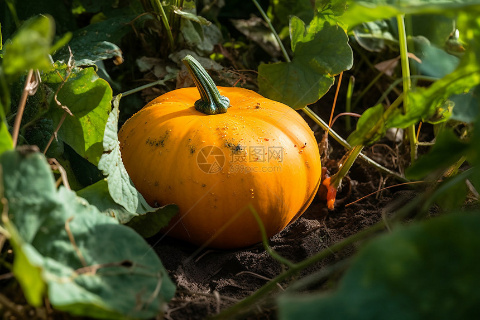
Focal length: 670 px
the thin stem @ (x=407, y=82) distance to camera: 80.5 cm
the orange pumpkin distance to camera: 79.5 cm
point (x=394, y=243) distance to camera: 54.8 cm
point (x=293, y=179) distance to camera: 82.1 cm
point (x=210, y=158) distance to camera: 79.4 cm
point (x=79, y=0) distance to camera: 108.7 cm
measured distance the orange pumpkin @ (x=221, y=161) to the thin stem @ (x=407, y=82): 24.1 cm
